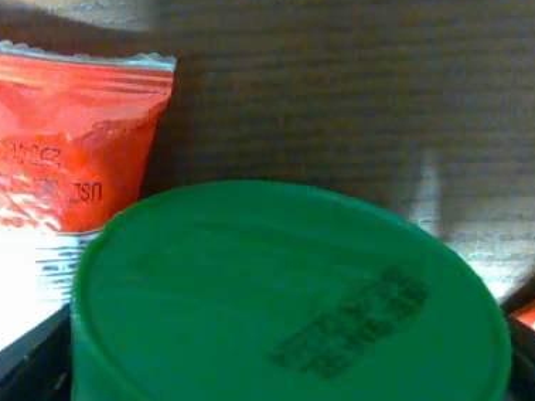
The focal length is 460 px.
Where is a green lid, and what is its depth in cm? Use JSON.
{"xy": [276, 308], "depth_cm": 7.1}
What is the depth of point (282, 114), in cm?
10.0
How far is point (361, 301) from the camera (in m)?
0.074
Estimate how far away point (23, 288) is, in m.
0.089
